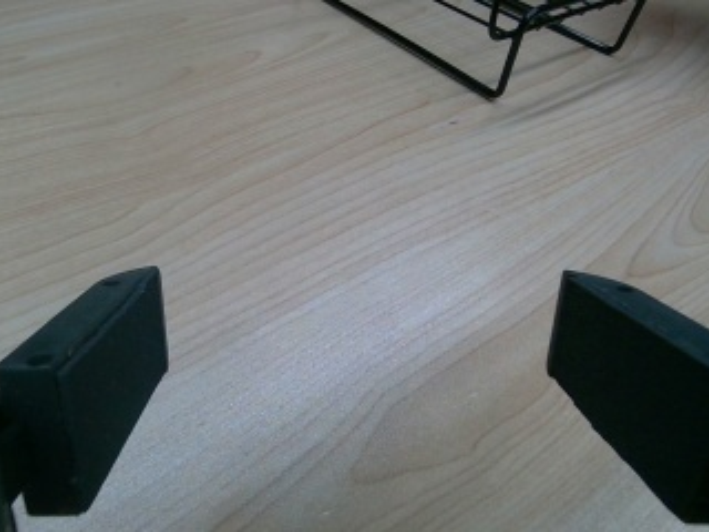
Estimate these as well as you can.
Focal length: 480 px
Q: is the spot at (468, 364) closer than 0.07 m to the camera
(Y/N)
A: N
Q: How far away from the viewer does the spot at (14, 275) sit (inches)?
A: 6.1 in
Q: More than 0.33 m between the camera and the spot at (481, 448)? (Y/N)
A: N
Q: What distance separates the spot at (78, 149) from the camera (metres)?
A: 0.202 m
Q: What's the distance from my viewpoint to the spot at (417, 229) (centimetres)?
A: 19.1 cm
